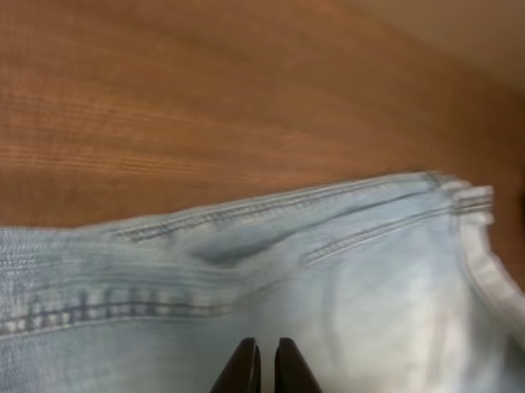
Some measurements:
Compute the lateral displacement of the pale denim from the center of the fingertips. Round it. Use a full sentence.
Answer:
Laterally, the pale denim lies away from the gripper tips by 8 cm left.
